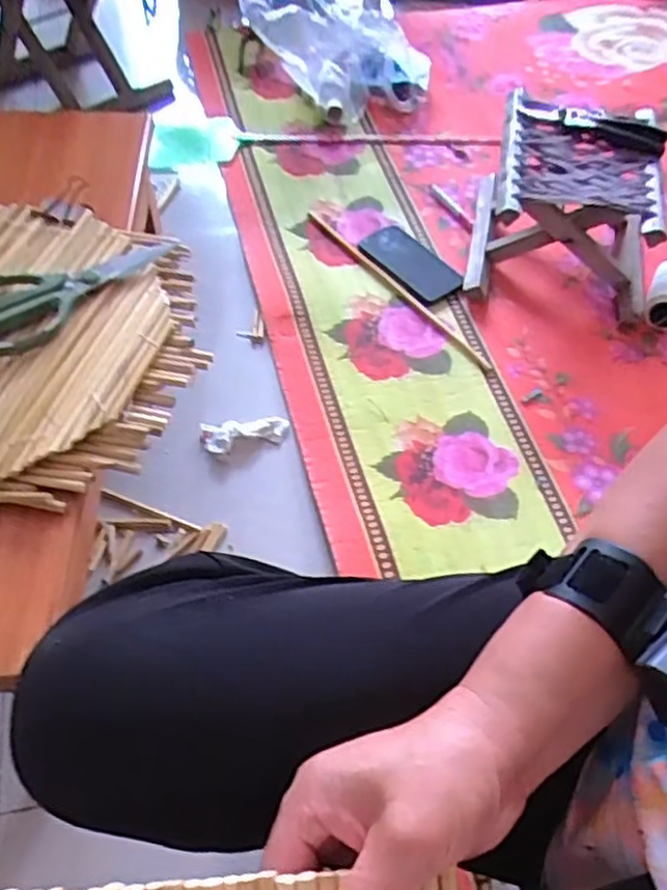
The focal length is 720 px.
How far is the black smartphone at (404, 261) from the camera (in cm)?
104.3
